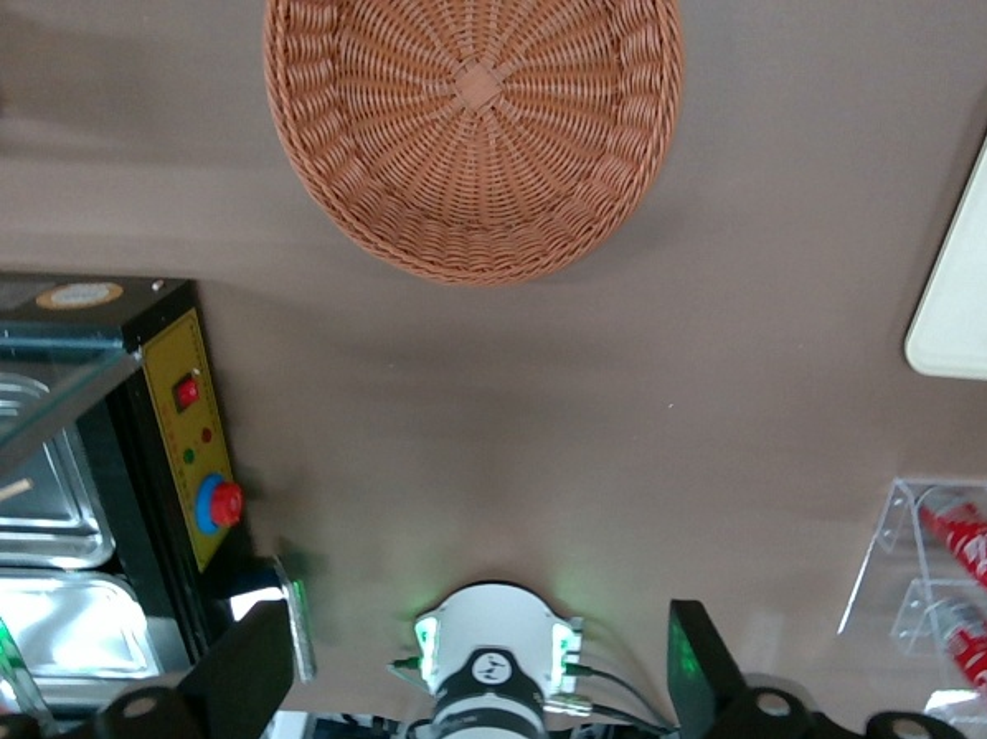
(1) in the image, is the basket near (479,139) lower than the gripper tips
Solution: no
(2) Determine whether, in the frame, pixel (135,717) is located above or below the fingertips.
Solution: below
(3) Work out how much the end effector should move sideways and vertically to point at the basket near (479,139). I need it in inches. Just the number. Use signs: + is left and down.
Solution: (+1.1, -8.0)
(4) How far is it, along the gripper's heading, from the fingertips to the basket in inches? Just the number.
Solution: 15.1
